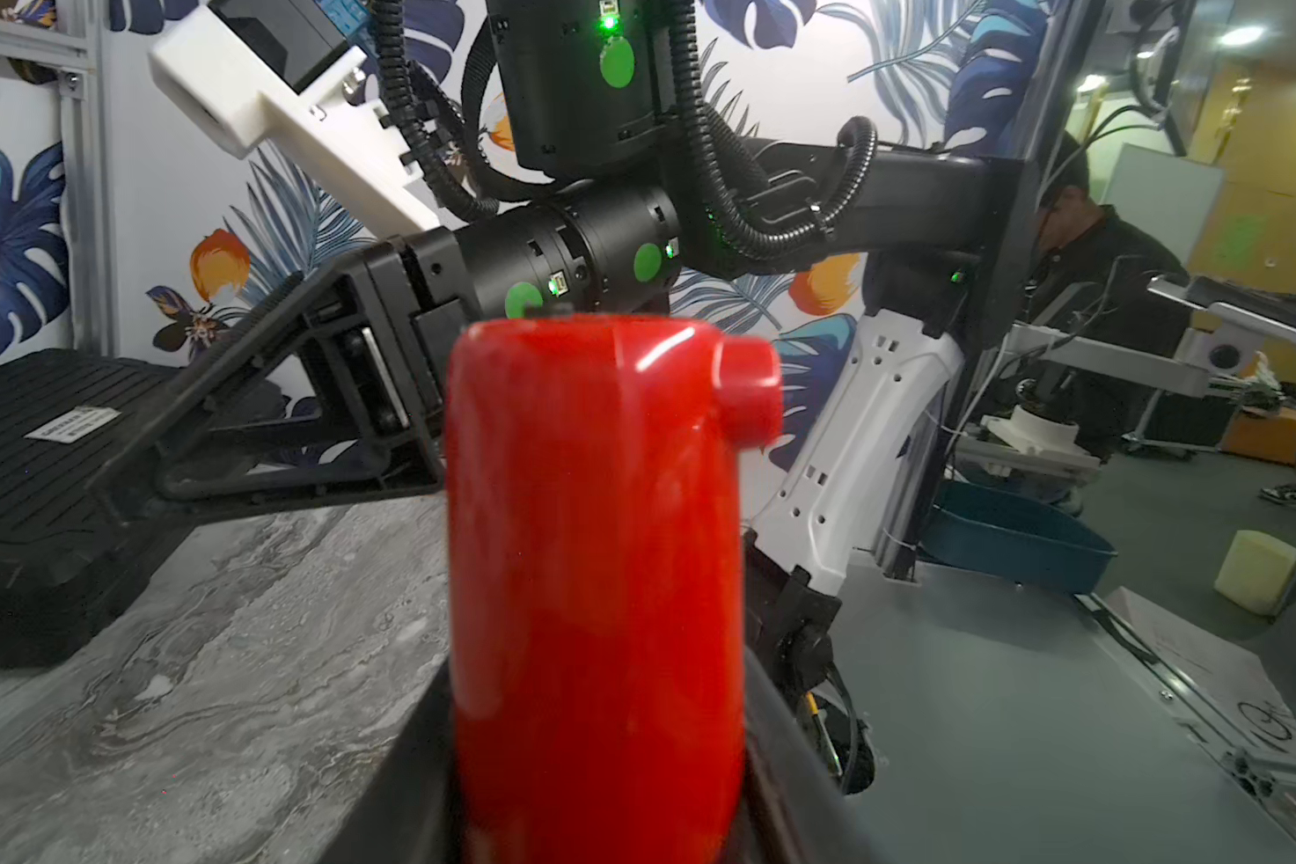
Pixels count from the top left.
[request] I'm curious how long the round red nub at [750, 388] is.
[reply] 1.3 cm
